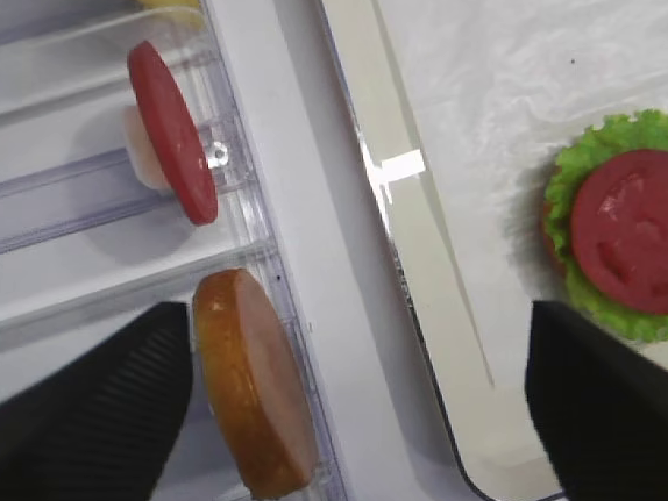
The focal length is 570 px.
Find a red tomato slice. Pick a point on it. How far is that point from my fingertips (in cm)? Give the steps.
Where the fingertips would meet: at (363, 340), depth ≈ 12.1 cm
Red tomato slice: at (651, 213), depth ≈ 28.2 cm
Forward = object depth - fingertip depth = 28.2 - 12.1 = 16.1 cm
Right of the fingertips ≈ 14.3 cm
Down from the fingertips ≈ -2.6 cm
Straight-line distance = √(forward² + right² + down²) = √(16.1² + 14.3² + (-2.6)²) = 21.7 cm
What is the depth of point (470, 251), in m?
0.305
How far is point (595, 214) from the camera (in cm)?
28.0
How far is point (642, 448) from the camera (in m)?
0.073
